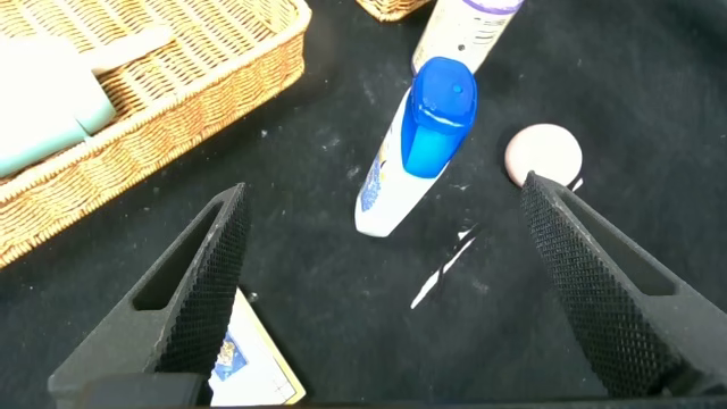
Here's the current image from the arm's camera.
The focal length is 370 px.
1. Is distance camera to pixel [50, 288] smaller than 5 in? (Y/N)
N
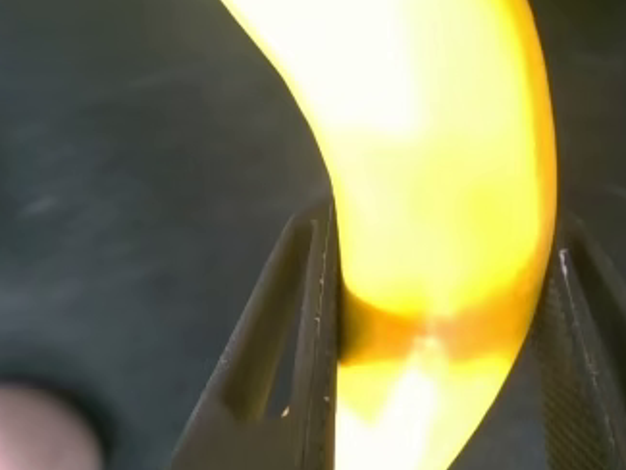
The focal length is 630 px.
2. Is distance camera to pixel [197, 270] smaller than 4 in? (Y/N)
N
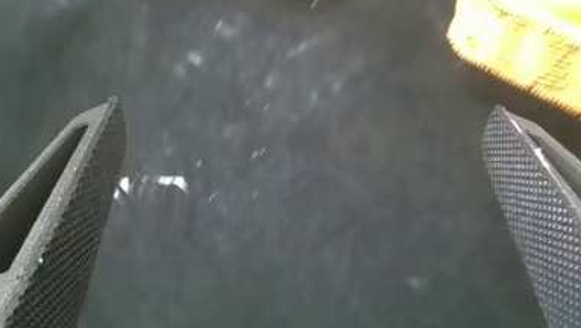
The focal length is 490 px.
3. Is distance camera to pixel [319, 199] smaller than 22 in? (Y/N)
Y
